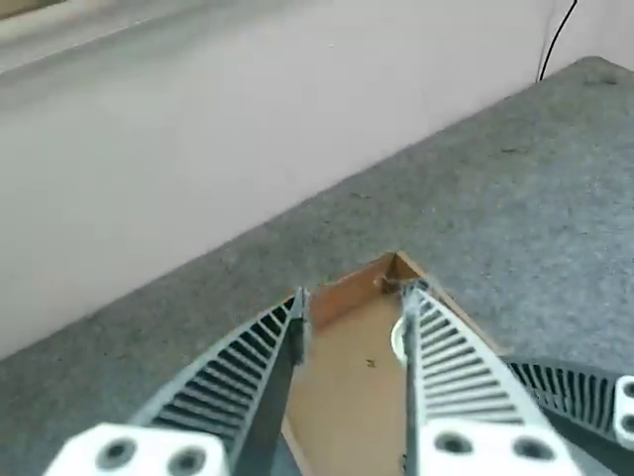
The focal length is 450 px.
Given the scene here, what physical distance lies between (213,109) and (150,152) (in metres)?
0.072

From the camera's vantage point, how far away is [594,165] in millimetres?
476

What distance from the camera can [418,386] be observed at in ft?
0.296

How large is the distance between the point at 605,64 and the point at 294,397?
611mm

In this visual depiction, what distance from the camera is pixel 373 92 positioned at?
0.519 m

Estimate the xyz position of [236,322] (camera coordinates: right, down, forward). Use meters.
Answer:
(-0.075, 0.079, 0.415)

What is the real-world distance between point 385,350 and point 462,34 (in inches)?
15.74

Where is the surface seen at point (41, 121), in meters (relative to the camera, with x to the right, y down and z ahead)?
(-0.221, -0.093, 0.359)

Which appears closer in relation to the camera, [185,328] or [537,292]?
[537,292]

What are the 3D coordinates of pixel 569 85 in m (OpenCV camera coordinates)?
(0.334, -0.201, 0.595)

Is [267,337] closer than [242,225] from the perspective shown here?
Yes

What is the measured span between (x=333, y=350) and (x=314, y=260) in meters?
0.106

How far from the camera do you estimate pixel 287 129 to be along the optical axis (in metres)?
0.482

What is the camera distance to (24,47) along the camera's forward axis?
31.3cm

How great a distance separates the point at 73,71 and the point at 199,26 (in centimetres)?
10.9

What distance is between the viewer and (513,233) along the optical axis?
430 millimetres

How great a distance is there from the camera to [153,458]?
73mm

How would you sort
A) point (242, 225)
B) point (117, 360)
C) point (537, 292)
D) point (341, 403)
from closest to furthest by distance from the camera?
point (341, 403) → point (537, 292) → point (117, 360) → point (242, 225)

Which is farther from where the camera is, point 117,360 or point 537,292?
point 117,360

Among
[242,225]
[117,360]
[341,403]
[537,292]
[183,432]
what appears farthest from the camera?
[242,225]

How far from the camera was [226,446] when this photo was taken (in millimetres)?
80

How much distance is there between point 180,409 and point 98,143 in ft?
1.192

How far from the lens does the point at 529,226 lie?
432mm
